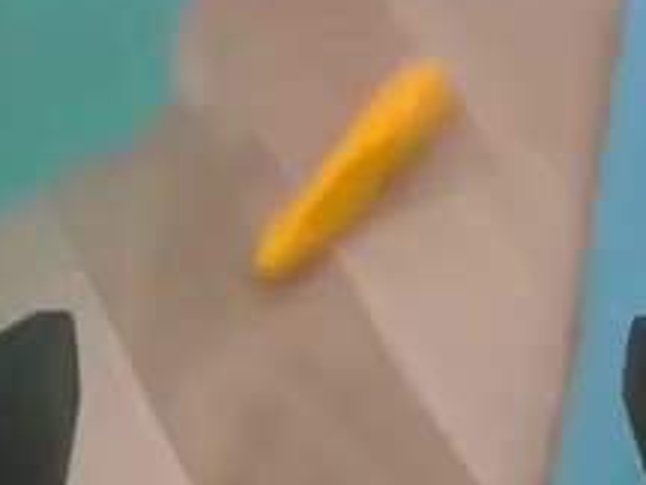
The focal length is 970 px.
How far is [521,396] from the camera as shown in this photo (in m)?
0.197

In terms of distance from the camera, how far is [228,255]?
0.207m

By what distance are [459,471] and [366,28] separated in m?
0.113

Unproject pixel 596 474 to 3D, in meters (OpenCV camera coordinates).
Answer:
(0.051, 0.043, 0.187)

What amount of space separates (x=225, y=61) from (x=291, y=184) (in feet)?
0.125

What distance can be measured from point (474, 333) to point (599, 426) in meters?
0.030

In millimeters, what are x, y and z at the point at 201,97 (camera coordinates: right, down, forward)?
(-29, -34, 227)

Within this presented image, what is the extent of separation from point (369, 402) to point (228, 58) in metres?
0.092

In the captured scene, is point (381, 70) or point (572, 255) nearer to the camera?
point (572, 255)

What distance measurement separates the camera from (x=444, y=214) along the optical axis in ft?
0.711

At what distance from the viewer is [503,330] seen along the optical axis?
204 mm

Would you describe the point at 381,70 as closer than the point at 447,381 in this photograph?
No

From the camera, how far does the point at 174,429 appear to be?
188 millimetres

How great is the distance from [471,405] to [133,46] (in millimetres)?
97

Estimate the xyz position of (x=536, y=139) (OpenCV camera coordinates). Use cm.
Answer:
(5.0, -2.4, 23.0)

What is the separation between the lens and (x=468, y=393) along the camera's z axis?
19.6cm

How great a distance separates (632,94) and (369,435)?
0.108 m

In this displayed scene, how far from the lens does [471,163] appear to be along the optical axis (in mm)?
225

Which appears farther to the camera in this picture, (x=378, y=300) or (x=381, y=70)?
(x=381, y=70)

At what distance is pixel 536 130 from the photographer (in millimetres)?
231

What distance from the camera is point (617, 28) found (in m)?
0.250
